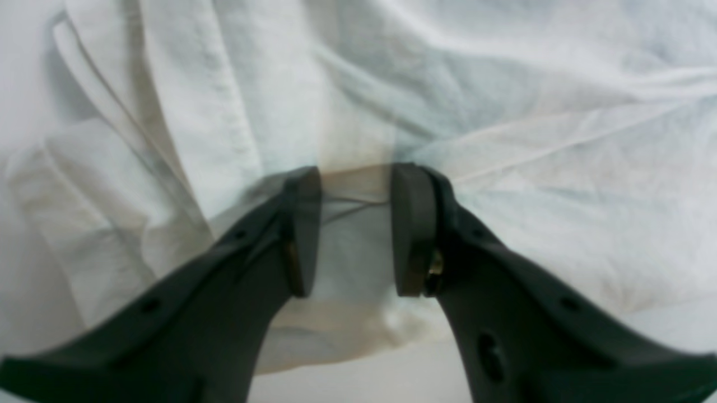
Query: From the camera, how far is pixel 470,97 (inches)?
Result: 4.2 inches
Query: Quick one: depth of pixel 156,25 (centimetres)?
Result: 10.9 centimetres
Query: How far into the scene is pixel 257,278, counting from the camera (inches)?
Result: 3.3 inches
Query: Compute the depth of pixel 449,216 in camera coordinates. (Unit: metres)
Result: 0.086 metres
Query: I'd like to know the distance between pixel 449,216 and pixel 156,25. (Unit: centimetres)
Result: 12.3 centimetres
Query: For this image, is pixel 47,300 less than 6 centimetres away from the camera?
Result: nope
